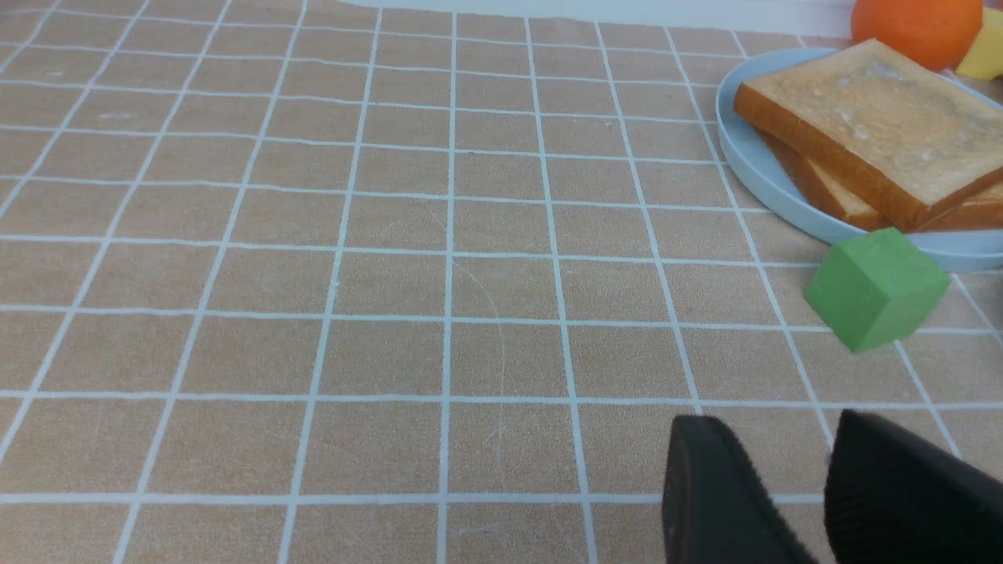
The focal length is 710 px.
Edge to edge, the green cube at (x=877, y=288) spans 51 millimeters.
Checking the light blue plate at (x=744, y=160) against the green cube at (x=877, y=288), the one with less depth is the green cube.
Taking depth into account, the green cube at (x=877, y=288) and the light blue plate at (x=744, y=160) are 102 millimeters apart.
